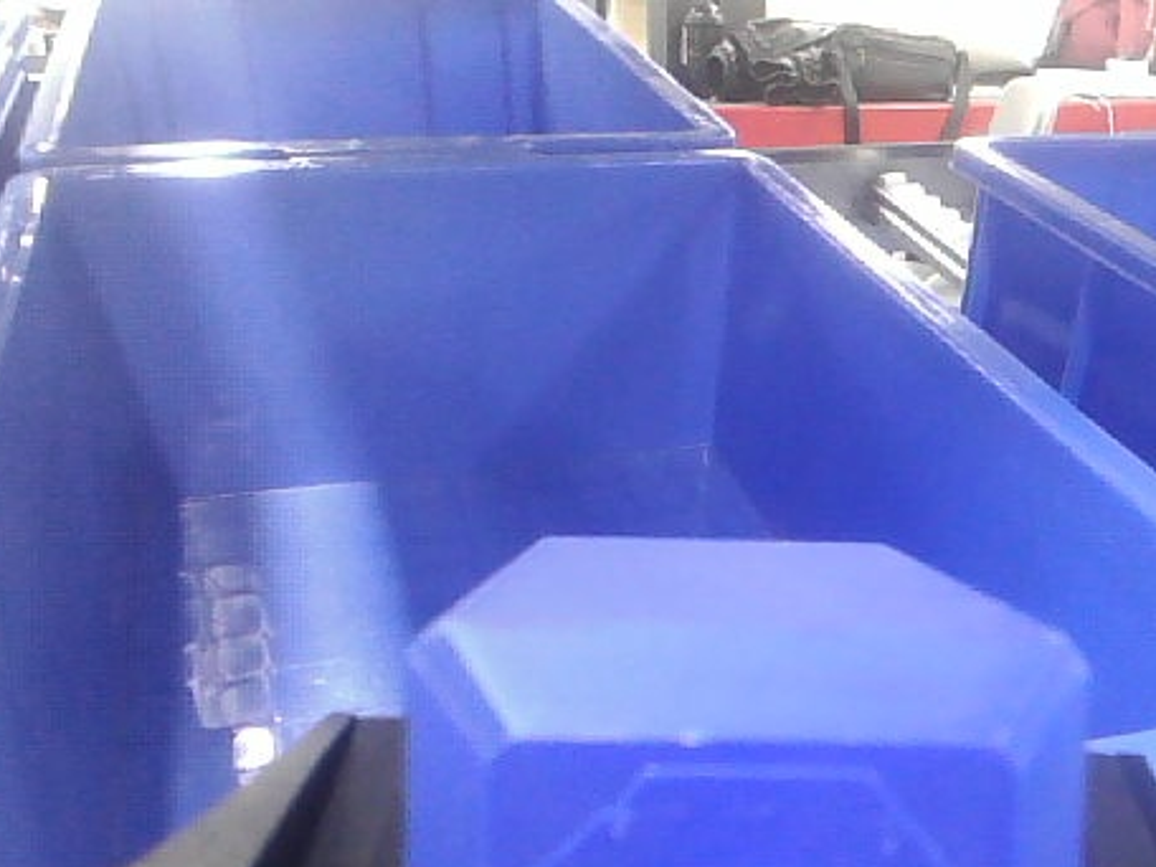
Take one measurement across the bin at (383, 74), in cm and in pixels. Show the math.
Actual size ≈ 34.6 cm
Edges: (42, 84), (655, 67)
Apparent size = √((655 - 42)² + (84 - 67)²) = 613 px
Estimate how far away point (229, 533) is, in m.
0.624
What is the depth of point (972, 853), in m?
0.073
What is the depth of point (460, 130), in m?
1.009
